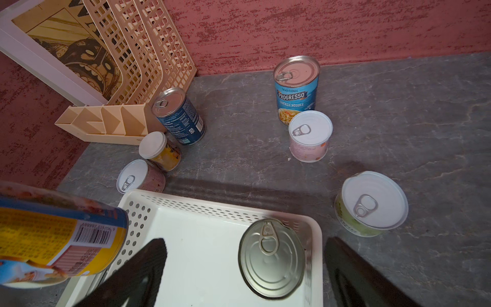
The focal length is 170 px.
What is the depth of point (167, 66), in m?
0.51
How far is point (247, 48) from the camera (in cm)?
52.5
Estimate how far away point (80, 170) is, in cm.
52.5
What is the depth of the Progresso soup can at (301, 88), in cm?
31.5
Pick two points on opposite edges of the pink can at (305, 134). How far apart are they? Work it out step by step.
True span ≈ 6.9 cm
Edge pixels: (288, 130), (327, 141)
Apparent span = √((327 − 288)² + (141 − 130)²) = 41 px
